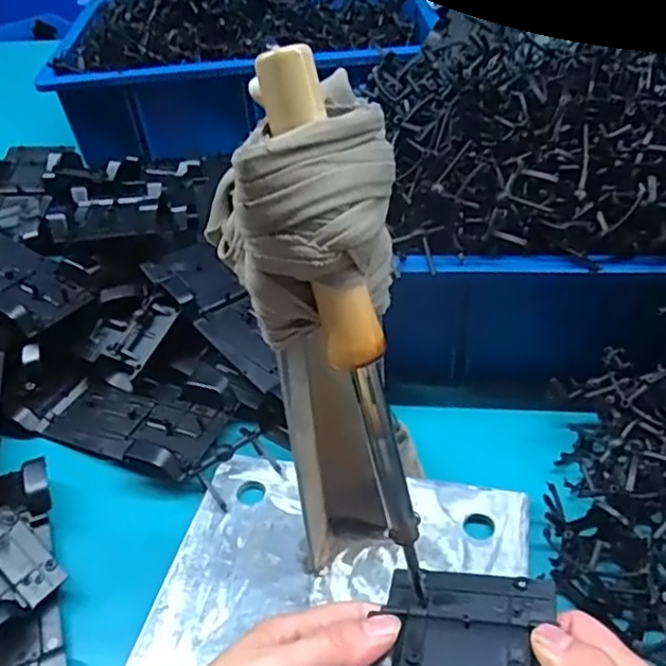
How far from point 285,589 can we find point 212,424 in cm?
12.7

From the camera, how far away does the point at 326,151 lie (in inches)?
8.68

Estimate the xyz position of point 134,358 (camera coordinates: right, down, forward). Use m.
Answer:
(-0.143, 0.019, 0.475)

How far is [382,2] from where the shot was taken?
783mm

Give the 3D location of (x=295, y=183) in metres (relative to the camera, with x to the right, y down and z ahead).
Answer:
(-0.012, -0.049, 0.216)

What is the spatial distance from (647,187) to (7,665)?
0.422m

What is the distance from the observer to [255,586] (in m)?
0.360

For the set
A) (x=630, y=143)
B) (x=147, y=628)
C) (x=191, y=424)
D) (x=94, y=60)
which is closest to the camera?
(x=147, y=628)

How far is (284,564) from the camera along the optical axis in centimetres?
37.0

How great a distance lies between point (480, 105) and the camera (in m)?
0.428

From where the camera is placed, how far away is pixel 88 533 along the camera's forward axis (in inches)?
15.77

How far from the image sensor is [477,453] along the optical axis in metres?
0.426

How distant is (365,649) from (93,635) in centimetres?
18.3

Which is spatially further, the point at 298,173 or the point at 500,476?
the point at 500,476

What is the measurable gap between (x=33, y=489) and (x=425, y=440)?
0.244 metres

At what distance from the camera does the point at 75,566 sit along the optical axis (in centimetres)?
38.8

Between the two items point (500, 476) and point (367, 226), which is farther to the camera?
point (500, 476)

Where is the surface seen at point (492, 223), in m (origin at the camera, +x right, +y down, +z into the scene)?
(0.094, -0.065, 0.388)

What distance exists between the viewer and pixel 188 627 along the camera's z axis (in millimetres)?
346

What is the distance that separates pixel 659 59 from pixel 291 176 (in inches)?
11.89

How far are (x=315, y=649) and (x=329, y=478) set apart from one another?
14.1 centimetres

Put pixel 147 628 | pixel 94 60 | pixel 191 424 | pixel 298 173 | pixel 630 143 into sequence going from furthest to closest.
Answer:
1. pixel 94 60
2. pixel 191 424
3. pixel 630 143
4. pixel 147 628
5. pixel 298 173
